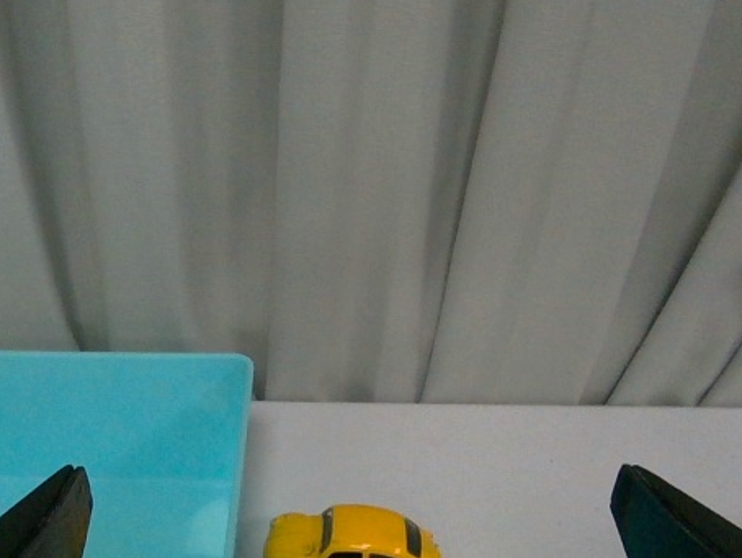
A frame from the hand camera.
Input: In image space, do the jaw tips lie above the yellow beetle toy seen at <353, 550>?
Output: yes
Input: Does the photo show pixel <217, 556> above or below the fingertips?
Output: below
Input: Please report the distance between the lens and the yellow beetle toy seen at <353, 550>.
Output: roughly 36.4 centimeters
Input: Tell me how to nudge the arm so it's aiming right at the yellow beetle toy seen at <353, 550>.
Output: right: 3.1 centimeters / down: 21.8 centimeters
